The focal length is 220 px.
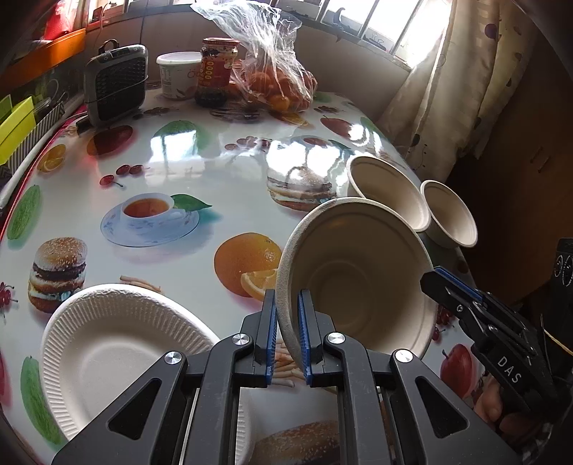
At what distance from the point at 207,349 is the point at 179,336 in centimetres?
2.2

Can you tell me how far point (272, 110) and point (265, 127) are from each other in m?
0.07

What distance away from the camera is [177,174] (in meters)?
0.23

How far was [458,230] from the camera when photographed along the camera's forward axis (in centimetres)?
29.3

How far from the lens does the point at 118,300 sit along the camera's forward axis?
0.12m

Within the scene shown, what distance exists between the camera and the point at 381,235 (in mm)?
162

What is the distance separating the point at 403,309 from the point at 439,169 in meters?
0.55

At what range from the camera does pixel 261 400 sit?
0.446 feet

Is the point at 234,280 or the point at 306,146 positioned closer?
the point at 234,280

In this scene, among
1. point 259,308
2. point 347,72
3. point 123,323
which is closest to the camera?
point 123,323

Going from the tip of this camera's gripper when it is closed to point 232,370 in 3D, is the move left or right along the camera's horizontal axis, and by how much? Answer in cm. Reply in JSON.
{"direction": "left", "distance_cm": 1.7}

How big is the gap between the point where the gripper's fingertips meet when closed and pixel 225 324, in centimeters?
6.5

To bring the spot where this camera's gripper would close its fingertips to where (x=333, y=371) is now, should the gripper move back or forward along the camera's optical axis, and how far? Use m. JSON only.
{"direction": "back", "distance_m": 0.066}

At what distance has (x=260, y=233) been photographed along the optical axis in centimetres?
21.8

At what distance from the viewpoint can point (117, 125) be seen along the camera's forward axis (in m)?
0.25

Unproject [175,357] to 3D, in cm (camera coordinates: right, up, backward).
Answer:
(-4.0, -4.3, -6.5)

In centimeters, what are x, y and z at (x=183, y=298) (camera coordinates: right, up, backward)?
(-8.3, -4.8, -16.3)

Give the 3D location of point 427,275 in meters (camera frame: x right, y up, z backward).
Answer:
(0.103, -0.025, -0.134)

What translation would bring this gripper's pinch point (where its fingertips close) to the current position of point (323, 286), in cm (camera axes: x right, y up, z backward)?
(3.0, 0.0, -3.2)

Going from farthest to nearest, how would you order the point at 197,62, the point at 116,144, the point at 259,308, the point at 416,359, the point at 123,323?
the point at 197,62 → the point at 116,144 → the point at 259,308 → the point at 123,323 → the point at 416,359

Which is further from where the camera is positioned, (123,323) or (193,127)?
(193,127)

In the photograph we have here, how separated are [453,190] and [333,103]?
71.9 centimetres

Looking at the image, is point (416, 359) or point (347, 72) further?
point (347, 72)

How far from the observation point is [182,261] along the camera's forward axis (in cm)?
17.9

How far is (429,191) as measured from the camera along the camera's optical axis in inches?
11.93

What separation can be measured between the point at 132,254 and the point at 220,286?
0.293ft

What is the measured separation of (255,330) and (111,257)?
16.6 cm
